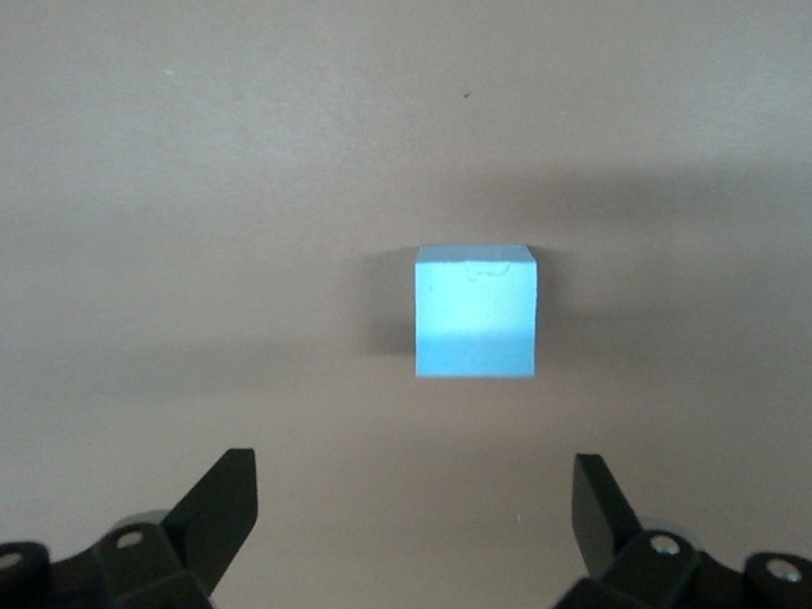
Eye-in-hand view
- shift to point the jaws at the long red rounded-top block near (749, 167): Long red rounded-top block not found
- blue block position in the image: (476, 312)
